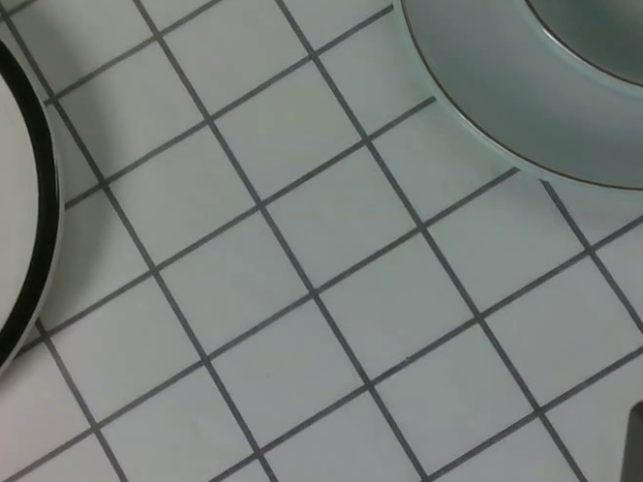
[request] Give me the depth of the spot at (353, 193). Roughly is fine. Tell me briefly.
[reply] 13 in from the camera.
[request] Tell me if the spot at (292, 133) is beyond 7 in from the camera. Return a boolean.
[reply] true
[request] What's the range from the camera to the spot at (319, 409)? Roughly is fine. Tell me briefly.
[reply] About 13 in from the camera.
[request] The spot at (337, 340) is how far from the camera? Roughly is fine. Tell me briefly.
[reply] It's 13 in away.
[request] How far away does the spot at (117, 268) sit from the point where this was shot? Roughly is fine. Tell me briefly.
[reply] About 13 in.
